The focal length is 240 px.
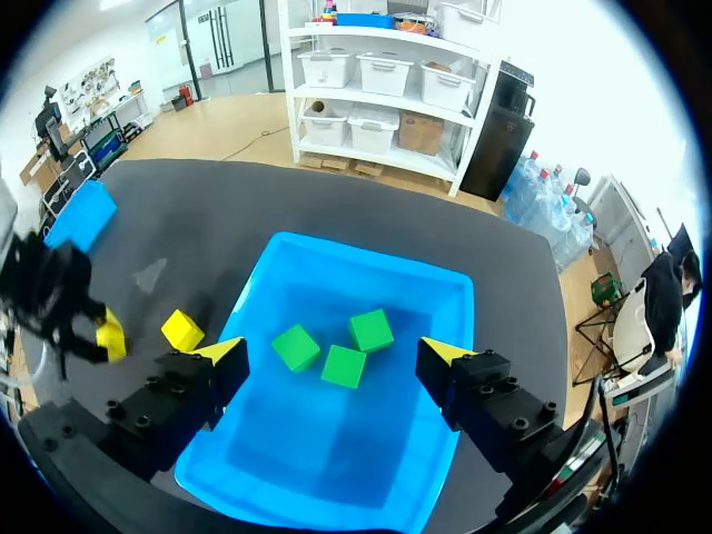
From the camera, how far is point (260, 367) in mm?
189

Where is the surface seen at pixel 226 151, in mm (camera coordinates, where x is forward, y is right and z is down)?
(1675, -984, -920)

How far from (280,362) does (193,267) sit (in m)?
0.167

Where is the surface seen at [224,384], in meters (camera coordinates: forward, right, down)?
(0.078, -0.048, 0.051)

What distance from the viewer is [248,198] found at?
31.9 cm

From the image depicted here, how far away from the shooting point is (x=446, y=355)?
8.5cm

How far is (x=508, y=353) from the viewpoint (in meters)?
0.198

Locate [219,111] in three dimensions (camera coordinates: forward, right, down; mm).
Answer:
(2271, -1569, -1900)

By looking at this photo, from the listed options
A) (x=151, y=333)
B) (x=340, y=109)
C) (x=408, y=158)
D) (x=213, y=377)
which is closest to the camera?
(x=213, y=377)

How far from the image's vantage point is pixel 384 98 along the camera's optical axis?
39.76 inches

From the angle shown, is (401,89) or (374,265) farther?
(401,89)

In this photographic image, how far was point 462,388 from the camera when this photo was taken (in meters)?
0.066

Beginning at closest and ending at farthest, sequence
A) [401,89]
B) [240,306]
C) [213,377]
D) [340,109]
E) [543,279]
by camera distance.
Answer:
1. [213,377]
2. [240,306]
3. [543,279]
4. [401,89]
5. [340,109]

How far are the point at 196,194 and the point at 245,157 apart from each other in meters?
1.542

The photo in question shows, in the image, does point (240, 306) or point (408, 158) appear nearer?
point (240, 306)

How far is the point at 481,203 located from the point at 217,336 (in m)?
1.627

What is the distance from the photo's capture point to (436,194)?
1.374 metres

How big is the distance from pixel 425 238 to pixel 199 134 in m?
2.699

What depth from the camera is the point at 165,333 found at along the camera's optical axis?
0.177 m

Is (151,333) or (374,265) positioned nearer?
(374,265)

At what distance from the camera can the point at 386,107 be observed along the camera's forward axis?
4.155 ft

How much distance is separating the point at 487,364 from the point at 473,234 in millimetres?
264

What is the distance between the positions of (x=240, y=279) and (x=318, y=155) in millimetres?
1464
